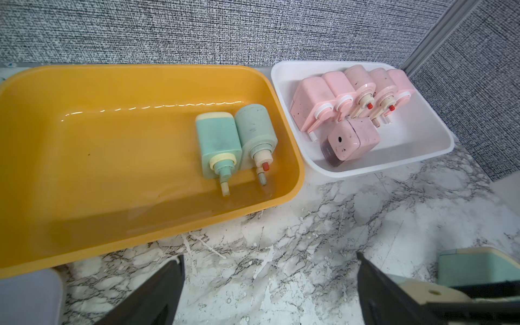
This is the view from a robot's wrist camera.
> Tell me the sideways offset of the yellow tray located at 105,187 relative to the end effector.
Left: 223 mm.
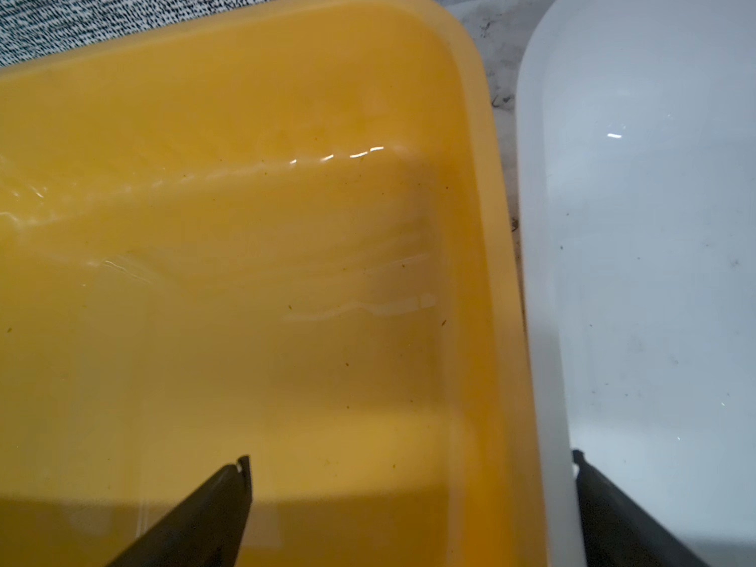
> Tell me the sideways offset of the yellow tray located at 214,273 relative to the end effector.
Left: 100 mm.
